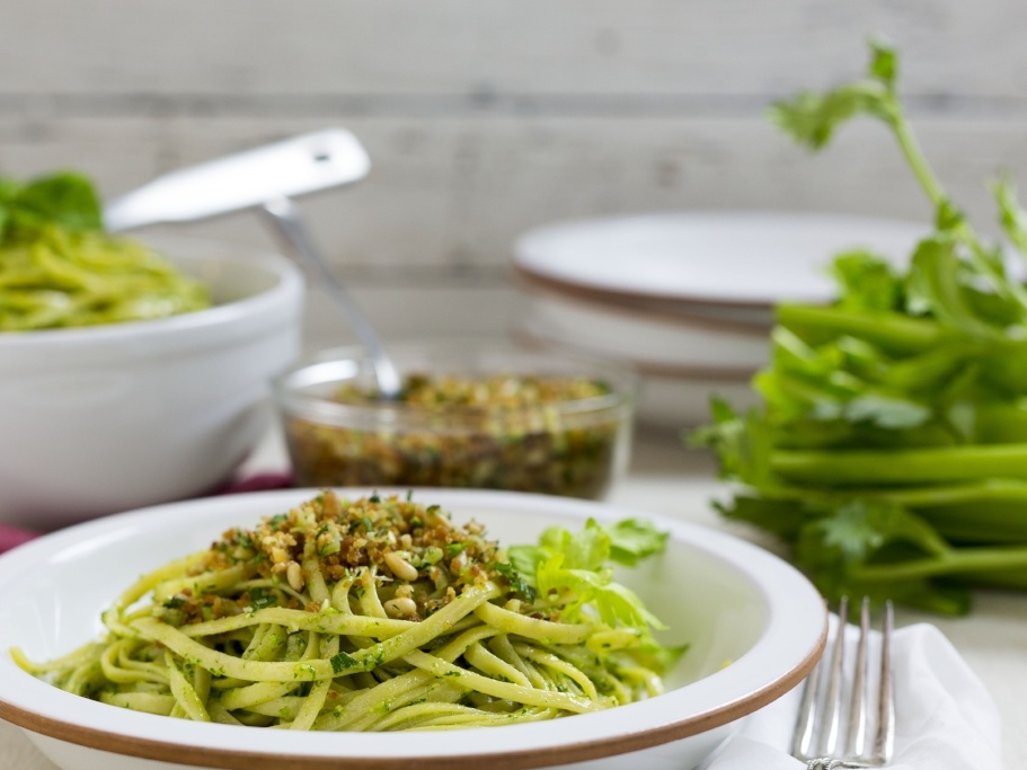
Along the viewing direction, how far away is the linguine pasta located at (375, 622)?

about 52.8 cm

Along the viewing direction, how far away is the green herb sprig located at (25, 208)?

about 77.2 cm

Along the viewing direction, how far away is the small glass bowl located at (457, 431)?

about 69.8 cm

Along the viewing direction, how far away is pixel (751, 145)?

about 103.7 cm

